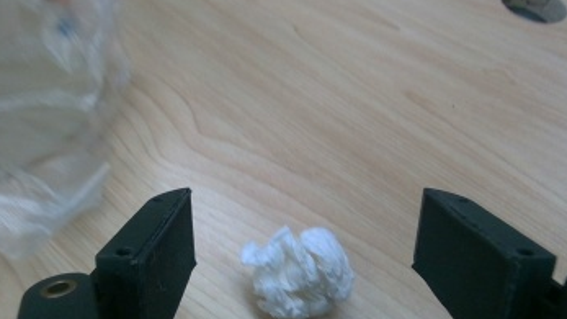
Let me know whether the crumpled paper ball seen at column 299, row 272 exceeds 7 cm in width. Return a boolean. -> false
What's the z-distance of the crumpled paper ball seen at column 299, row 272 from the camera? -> roughly 13.6 cm
